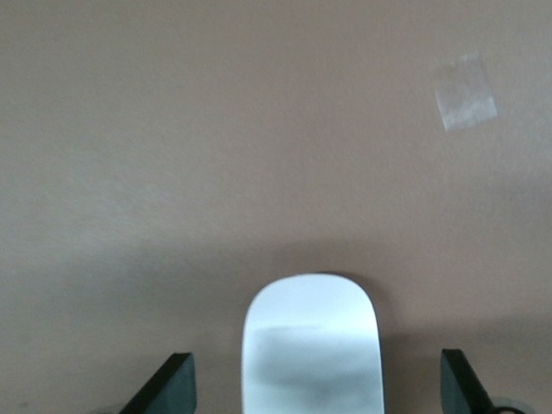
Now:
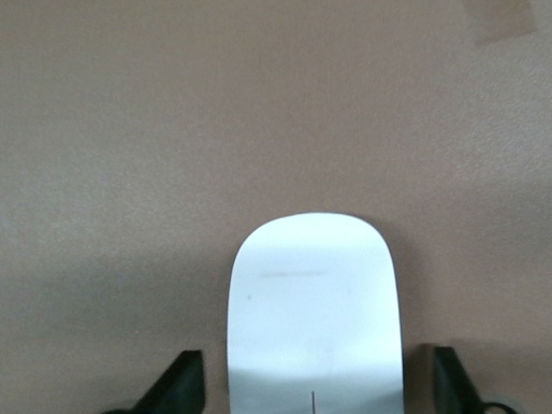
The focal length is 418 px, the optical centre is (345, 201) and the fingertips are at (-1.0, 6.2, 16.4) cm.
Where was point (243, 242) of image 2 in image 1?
[254, 298]
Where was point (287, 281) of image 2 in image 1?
[290, 333]
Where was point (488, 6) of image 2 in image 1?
[457, 97]
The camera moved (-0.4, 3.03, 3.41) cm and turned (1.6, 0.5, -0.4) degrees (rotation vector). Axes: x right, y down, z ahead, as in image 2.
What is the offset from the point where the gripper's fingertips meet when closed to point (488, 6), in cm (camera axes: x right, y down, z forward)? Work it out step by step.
Same point in image 1: (457, 97)
Lens distortion: small
Without the rotation = (457, 97) rotated by (-1.6, -0.5, 0.4) degrees = (453, 110)
Parallax in y = 110 - 6 = 104 px
Pixels from centre = 110 - 201 = -91 px
Depth = (focal length · move down - pixels from centre · move ahead) / parallax = (418 · 3.03 - (-91) · 3.41) / 104 = (1266.54 - (-310.31)) / 104 = 1576.85 / 104 = 15.2 cm
Right of the camera = (x - centre x) · depth / focal length = (488 - 345) · 15.2 / 418 = 5.2 cm
Down from the camera = (y - centre y) · depth / focal length = (6 - 201) · 15.2 / 418 = -7.1 cm
From the fingertips = (right, down, depth) - fingertips = (5.2, -7.1, 15.2) - (-1.0, 6.2, 16.4) = (6.2, -13.3, -1.2) cm
Between the fingers? no
